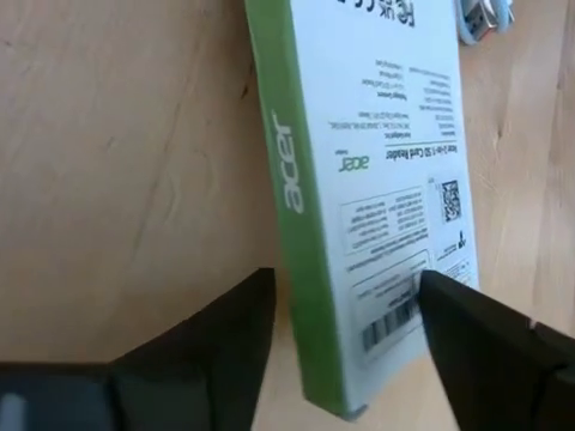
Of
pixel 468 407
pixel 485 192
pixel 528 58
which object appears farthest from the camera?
pixel 528 58

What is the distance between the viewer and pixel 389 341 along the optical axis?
0.099 meters

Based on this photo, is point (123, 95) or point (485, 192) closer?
point (123, 95)

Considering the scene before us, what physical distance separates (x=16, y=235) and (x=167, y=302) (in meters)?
0.035

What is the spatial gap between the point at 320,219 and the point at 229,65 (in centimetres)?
5.4

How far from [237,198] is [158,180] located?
0.071 feet

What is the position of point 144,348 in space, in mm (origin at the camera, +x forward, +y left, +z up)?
(63, 23, -22)

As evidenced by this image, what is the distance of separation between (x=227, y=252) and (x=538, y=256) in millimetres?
181

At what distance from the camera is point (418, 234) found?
0.360ft

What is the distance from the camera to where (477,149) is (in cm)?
17.4

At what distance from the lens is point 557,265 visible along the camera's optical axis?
0.706 feet

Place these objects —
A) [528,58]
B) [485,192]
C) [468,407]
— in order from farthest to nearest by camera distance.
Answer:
1. [528,58]
2. [485,192]
3. [468,407]

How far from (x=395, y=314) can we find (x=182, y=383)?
0.067m

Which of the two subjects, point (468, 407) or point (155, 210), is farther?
point (155, 210)

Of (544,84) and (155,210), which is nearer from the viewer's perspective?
(155,210)

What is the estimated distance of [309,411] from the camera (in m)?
0.117

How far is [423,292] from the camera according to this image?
97mm

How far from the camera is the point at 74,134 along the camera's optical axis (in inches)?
3.43

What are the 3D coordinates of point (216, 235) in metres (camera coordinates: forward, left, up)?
(0.104, 0.019, -0.005)

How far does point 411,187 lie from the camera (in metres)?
0.109

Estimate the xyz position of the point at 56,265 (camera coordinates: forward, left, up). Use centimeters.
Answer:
(8.4, 4.9, -1.1)

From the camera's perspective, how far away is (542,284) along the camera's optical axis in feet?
0.670

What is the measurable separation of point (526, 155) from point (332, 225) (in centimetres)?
16.5
